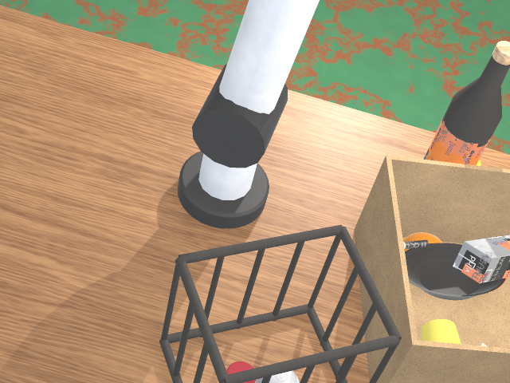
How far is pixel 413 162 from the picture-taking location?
1279 millimetres

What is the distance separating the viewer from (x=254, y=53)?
113.7 centimetres

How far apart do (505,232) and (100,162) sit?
622 mm

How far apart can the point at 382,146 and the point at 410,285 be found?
27.7cm

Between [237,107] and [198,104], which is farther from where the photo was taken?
[198,104]

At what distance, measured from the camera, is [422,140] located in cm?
155.7

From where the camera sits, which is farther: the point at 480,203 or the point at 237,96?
the point at 480,203

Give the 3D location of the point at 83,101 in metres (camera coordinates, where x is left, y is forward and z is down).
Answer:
(0.273, 1.474, -0.142)

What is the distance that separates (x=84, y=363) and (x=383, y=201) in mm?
450

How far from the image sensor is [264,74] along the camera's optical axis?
1.159 m

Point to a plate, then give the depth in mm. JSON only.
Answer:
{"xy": [441, 274], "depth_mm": 1271}

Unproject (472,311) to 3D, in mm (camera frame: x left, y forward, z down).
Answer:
(-315, 1342, 174)

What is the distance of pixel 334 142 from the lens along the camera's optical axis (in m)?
1.517

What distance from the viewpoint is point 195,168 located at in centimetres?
137.9

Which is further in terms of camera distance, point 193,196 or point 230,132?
point 193,196

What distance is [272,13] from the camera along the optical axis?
1087 mm

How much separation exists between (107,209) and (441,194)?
0.481 meters

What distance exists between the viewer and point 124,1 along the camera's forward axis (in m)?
2.686
